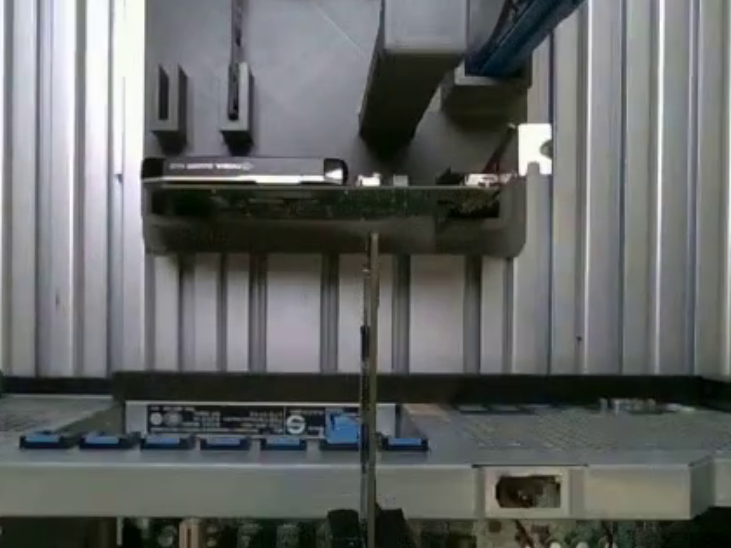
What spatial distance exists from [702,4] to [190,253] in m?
0.314

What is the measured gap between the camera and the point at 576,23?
40.0cm

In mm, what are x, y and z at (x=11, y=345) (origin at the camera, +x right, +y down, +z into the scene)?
(-195, 39, 360)

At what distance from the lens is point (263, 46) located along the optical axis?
0.376 m

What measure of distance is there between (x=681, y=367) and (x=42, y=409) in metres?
0.335

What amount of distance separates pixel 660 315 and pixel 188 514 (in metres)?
0.291

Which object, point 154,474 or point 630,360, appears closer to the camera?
point 154,474

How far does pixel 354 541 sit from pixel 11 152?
0.328m

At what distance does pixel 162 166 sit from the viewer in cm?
30.1

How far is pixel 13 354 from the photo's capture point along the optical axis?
359 millimetres

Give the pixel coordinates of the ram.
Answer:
(369,397)

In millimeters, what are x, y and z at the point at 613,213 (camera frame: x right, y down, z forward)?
(136, -33, 394)

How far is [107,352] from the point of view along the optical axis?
1.197 feet

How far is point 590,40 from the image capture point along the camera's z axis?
1.310ft

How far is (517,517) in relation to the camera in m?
0.209

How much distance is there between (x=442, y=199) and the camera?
0.315 m

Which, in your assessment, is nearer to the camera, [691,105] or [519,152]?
[519,152]

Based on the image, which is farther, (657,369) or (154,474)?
(657,369)
